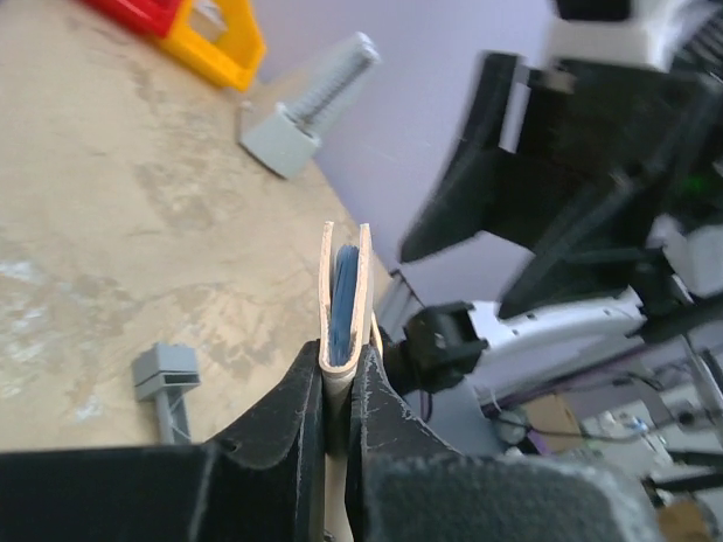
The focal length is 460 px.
I'm checking: the spot at (710, 477) further than 0.7 m from the camera?
A. No
B. Yes
B.
How far apart are the spot at (204, 61) and the spot at (178, 144) in real space, point to point?
A. 0.082 m
B. 0.048 m
C. 0.028 m
D. 0.141 m
D.
What's the distance from my viewpoint to the spot at (409, 328)?
A. 1.066 m
B. 0.513 m
C. 2.216 m
B.
